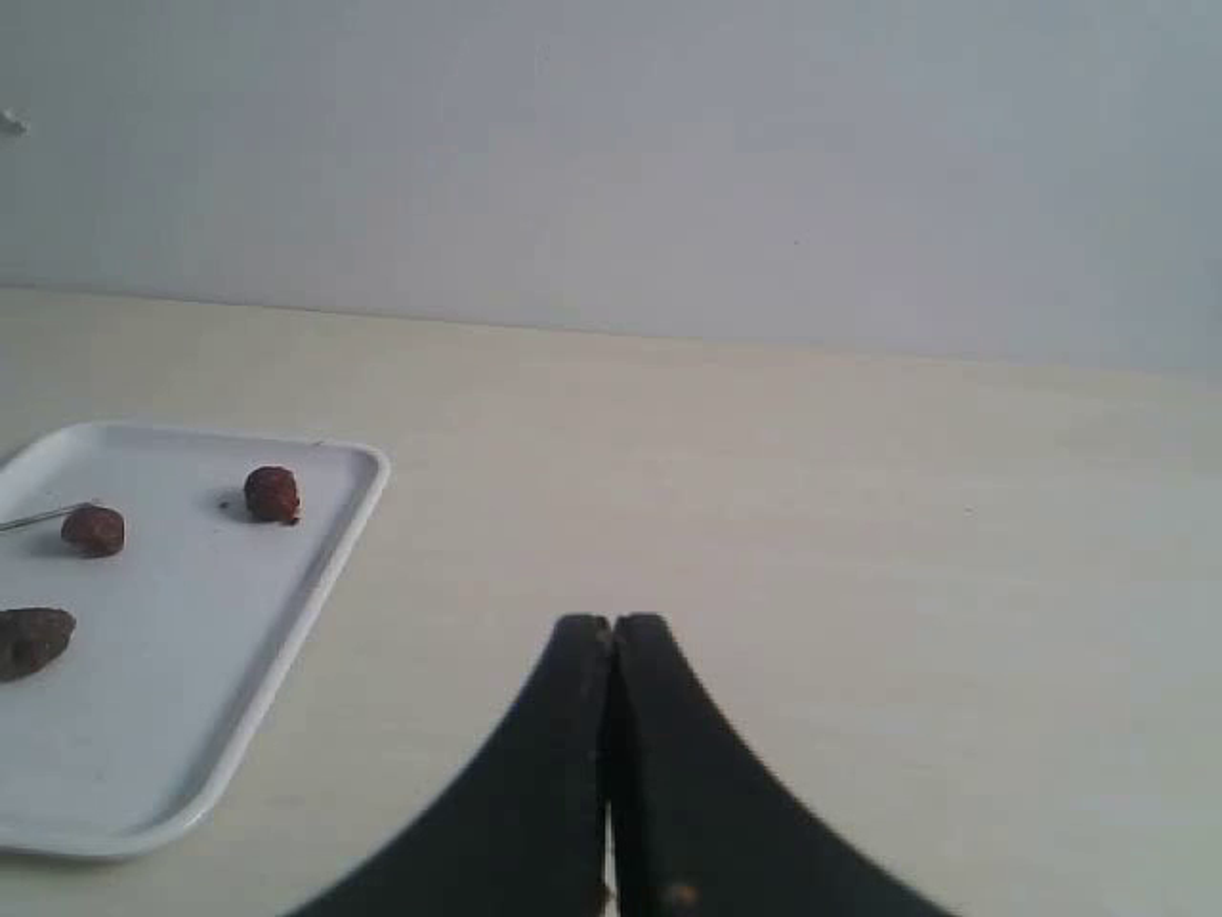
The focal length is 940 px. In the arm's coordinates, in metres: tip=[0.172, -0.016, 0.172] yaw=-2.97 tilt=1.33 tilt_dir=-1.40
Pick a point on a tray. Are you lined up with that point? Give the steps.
Tray: pixel (128, 734)
Spot straight below the gripper: below the picture
Offset right in the picture ≈ -0.172 m
Offset up in the picture ≈ 0.150 m
Picture right, in the arm's axes = (cos(yaw), sin(yaw)) = (cos(-2.97), sin(-2.97)) = (-0.985, -0.171)
Picture up, in the arm's axes = (-sin(yaw), cos(yaw)) = (0.171, -0.985)
Move = offset right × picture right + offset up × picture up = -0.172 × (-0.985, -0.171) + 0.150 × (0.171, -0.985) = (0.195, -0.118) m
New position = tip + move = (0.172, -0.016) + (0.195, -0.118) = (0.367, -0.134) m
Distance to move = √(0.195² + (-0.118)²) = 0.228 m
Lined up (within 0.02 m)? 0.228 ≥ 0.02, so no
